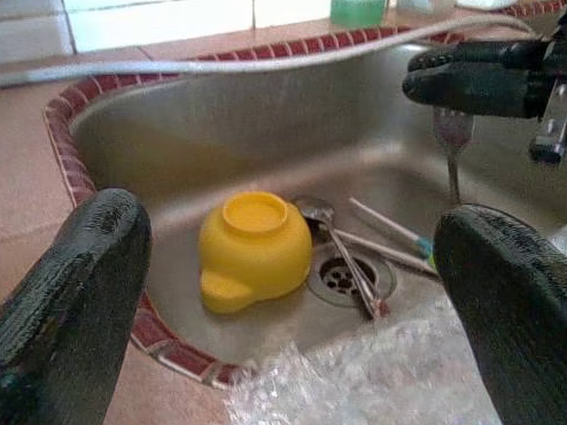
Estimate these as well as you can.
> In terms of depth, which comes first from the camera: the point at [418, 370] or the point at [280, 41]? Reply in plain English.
The point at [418, 370] is nearer the lens.
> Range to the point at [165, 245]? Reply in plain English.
Around 429 millimeters.
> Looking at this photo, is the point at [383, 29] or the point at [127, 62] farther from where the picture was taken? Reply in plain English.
The point at [383, 29] is the more distant one.
